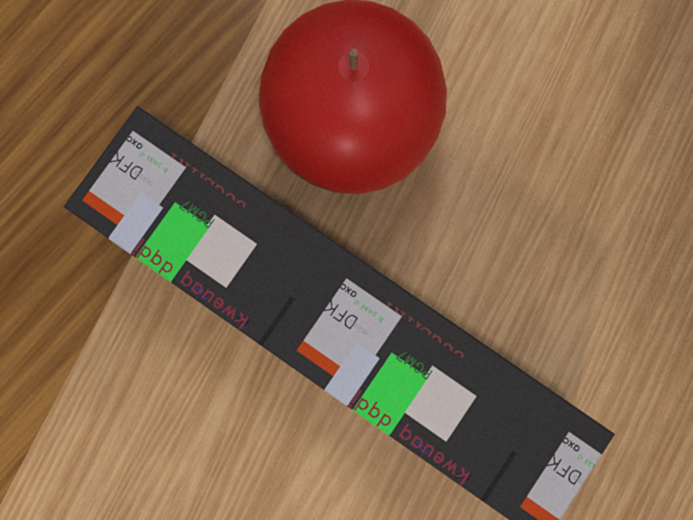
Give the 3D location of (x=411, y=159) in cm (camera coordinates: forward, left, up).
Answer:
(20.7, -2.3, 3.5)

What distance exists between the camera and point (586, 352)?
0.24 m

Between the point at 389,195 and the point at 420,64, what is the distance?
6.6 cm

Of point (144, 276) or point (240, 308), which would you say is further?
point (144, 276)

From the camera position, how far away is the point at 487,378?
205 millimetres

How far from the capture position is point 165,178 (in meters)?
0.21

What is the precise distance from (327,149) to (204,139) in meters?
0.08

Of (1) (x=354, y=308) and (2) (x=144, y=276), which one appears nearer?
(1) (x=354, y=308)

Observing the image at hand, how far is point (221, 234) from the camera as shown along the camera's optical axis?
0.21 meters

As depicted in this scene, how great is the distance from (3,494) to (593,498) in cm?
23.8

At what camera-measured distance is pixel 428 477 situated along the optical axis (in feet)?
0.79

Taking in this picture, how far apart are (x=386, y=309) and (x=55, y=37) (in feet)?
0.61

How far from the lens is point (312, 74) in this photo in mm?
190

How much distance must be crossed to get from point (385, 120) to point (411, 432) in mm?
105

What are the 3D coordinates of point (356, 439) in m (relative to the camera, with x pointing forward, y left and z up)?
(0.242, -0.004, -0.073)

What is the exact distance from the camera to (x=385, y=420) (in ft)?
0.67

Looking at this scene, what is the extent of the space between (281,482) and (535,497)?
99mm

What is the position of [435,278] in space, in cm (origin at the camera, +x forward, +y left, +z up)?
(24.6, -3.7, -0.8)

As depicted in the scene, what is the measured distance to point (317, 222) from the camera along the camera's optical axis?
0.25 metres

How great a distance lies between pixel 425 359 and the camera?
206 millimetres
